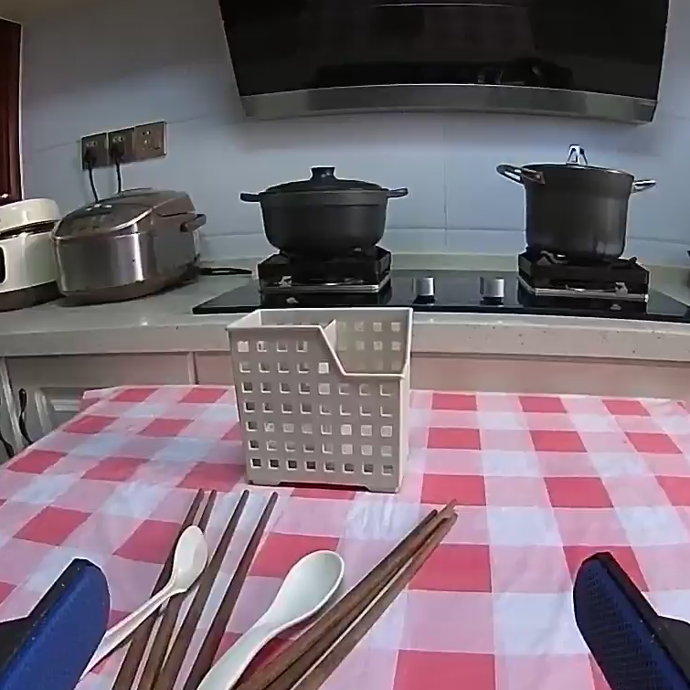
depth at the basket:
466 millimeters
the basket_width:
148 millimeters
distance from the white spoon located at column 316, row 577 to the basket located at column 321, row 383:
169 millimeters
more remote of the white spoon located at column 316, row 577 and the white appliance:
the white appliance
